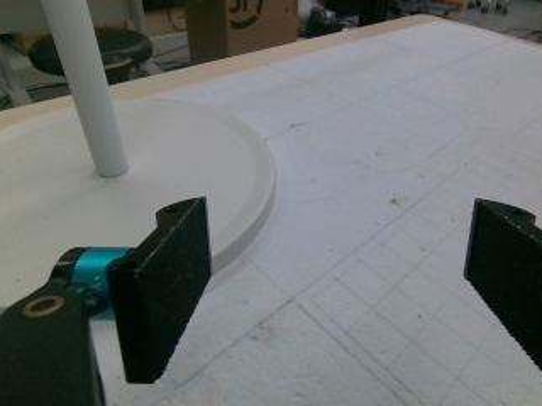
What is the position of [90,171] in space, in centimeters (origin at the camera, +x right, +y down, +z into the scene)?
(-11.6, -2.0, 25.0)

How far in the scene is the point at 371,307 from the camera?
0.182 metres

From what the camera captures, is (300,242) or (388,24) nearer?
(300,242)

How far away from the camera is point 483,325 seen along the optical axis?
173 mm

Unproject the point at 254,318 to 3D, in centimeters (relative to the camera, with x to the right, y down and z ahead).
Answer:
(-0.7, 5.6, 17.8)

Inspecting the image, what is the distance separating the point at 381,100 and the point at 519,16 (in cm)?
409.3

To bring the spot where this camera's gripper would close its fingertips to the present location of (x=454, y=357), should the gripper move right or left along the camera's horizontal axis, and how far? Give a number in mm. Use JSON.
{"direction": "right", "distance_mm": 64}

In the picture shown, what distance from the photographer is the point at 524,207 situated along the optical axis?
9.52 inches

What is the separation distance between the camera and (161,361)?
75 mm

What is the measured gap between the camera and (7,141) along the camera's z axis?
277mm

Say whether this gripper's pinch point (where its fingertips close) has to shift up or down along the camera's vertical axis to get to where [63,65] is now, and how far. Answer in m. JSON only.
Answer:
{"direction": "up", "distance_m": 0.079}

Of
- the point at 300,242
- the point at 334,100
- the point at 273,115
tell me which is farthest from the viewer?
the point at 334,100

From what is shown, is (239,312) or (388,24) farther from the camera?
(388,24)

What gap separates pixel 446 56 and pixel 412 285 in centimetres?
41.7

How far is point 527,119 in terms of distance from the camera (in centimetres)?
34.6

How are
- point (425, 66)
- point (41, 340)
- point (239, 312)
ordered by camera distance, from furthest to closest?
point (425, 66) > point (239, 312) > point (41, 340)

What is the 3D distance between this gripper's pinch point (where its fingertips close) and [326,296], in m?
0.086

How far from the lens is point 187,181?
0.244 metres

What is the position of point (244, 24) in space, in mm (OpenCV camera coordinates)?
(-118, -831, 1721)

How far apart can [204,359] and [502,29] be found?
379.2cm

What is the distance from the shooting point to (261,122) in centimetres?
32.6

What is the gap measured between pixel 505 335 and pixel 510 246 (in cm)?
12.2

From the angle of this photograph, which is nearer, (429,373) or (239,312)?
(429,373)

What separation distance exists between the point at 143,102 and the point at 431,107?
0.274 meters

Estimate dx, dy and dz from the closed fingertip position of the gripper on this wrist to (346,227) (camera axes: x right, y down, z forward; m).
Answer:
(0.028, 0.008, 0.114)

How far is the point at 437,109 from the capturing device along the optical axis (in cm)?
35.8
